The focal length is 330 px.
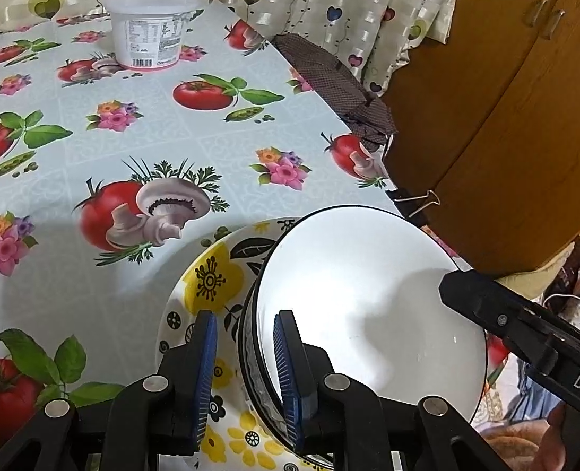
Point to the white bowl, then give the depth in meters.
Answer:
(366, 306), 0.168 meters

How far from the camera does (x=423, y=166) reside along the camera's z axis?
97.6 cm

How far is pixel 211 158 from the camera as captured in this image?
0.28 meters

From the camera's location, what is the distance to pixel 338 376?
0.267ft

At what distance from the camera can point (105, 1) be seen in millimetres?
269

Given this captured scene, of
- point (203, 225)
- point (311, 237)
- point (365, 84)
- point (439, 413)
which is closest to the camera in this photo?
point (439, 413)

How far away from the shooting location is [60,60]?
1.032 feet

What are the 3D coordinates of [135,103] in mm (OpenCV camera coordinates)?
(-161, -143, 298)

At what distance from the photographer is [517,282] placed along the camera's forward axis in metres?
0.76

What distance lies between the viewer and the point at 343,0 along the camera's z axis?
69.6cm

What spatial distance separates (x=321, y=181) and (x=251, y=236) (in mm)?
142

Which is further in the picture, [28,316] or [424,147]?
[424,147]

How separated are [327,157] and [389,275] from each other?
197mm

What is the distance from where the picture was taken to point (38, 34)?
1.142 ft

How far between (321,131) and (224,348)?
267 millimetres

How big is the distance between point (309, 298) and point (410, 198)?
8.95 inches

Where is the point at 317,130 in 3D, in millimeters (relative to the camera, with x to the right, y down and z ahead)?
(34, -120, 359)

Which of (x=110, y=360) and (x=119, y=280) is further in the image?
(x=119, y=280)
